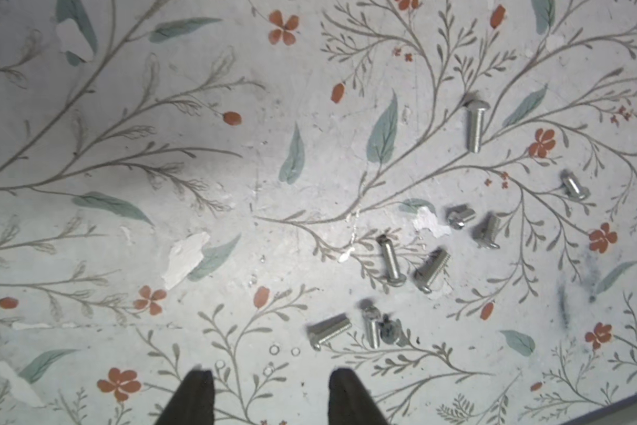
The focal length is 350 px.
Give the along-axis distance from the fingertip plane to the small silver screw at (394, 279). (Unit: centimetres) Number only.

7.8

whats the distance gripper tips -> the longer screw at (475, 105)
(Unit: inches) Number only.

5.6

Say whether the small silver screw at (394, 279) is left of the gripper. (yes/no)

no

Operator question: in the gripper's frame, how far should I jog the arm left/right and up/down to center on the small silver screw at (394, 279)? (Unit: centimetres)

5.8 to the right, 3.0 down

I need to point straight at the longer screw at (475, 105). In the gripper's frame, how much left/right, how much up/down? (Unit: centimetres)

9.1 to the right, 4.6 up

